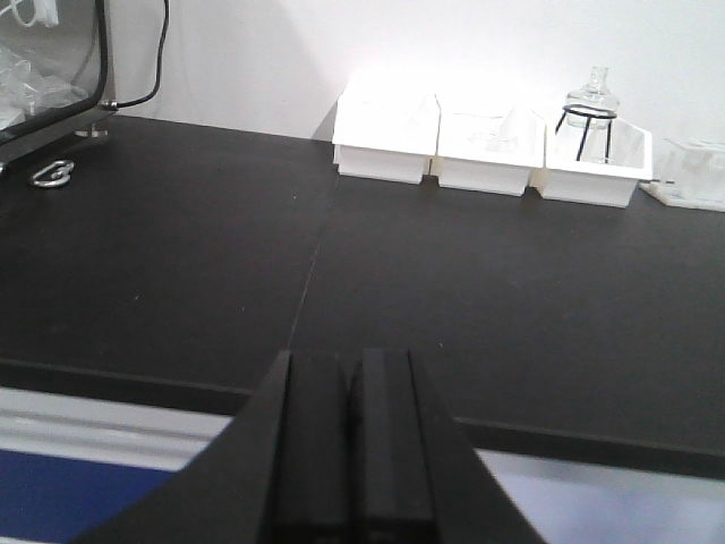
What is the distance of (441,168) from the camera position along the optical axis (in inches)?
34.01

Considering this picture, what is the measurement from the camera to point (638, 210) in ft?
2.820

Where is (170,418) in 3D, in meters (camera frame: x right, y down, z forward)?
(-0.129, 0.125, 0.412)

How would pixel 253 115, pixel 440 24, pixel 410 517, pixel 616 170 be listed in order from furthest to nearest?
1. pixel 253 115
2. pixel 440 24
3. pixel 616 170
4. pixel 410 517

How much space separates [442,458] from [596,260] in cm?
64.5

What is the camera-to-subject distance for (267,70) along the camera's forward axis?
102.3 centimetres

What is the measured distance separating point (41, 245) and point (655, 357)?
0.579 metres

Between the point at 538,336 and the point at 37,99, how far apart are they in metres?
0.705

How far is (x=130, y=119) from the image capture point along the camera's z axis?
105.2 centimetres

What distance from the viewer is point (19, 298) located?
47.2cm

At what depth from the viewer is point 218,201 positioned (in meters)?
0.714

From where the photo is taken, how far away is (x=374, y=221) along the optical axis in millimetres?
706

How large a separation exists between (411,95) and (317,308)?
0.629 metres

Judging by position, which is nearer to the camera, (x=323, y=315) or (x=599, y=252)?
(x=323, y=315)

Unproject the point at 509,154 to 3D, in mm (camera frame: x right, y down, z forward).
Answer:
(240, -138, 834)

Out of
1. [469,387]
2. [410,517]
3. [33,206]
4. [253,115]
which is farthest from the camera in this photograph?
[253,115]

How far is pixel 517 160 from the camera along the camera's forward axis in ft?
2.721

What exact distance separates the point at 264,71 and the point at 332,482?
1.017 meters

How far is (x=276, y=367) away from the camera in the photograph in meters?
0.112

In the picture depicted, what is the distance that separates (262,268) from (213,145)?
1.501 feet

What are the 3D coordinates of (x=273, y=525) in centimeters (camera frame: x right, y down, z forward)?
(-1.0, 3.6, 7.3)

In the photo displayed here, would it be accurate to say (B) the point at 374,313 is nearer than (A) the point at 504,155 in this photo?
Yes

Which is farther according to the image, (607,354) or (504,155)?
(504,155)
